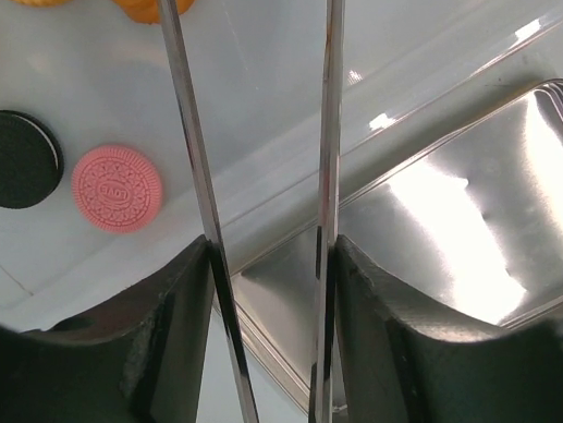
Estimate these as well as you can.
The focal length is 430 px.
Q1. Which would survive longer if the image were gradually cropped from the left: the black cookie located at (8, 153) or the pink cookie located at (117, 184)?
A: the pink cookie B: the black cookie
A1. A

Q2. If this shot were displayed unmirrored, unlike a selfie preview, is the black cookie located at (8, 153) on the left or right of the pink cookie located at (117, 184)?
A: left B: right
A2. A

